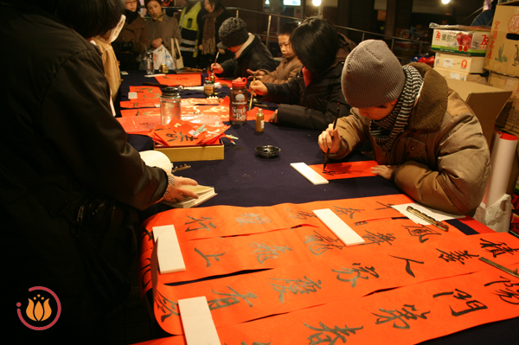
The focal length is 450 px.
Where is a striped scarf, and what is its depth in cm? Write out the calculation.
Position in the image: (398, 112)
Edges: (379, 146), (418, 72)
Apparent span = √((418 − 379)² + (146 − 72)²) = 84 px
Real span ≈ 31.8 cm
Distance = focal length × real span / apparent span = 450 × 31.8 / 84 = 170.4 cm
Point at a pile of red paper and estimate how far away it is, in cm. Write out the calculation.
Position in the image: (189, 132)
Edges: (149, 135), (229, 126)
Apparent span = √((229 − 149)² + (135 − 126)²) = 81 px
Real span ≈ 36.8 cm
Distance = focal length × real span / apparent span = 450 × 36.8 / 81 = 204.4 cm
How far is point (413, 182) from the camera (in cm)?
166.8
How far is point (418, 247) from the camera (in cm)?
140.0
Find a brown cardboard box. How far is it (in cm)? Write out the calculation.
Position in the image: (482, 102)
Edges: (448, 78), (495, 122)
Apparent span = √((495 − 448)² + (122 − 78)²) = 64 px
Real span ≈ 34.5 cm
Distance = focal length × real span / apparent span = 450 × 34.5 / 64 = 242.6 cm
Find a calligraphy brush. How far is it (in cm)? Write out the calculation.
Position in the image: (334, 126)
Edges: (323, 170), (339, 103)
Apparent span = √((339 − 323)² + (170 − 103)²) = 69 px
Real span ≈ 28.9 cm
Distance = focal length × real span / apparent span = 450 × 28.9 / 69 = 188.5 cm
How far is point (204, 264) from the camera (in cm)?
131.5
